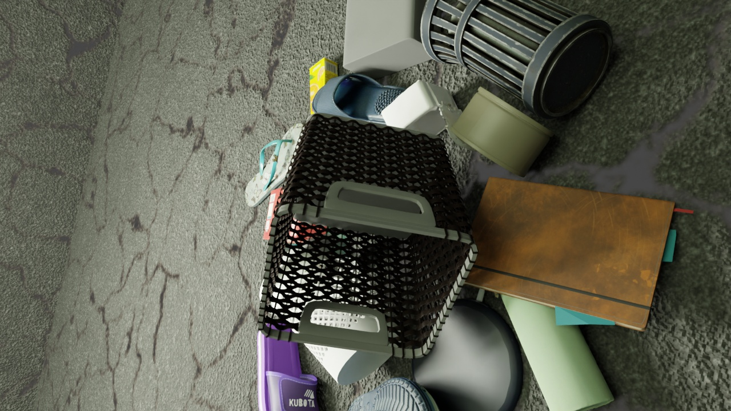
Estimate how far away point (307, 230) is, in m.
1.051
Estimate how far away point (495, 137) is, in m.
0.716
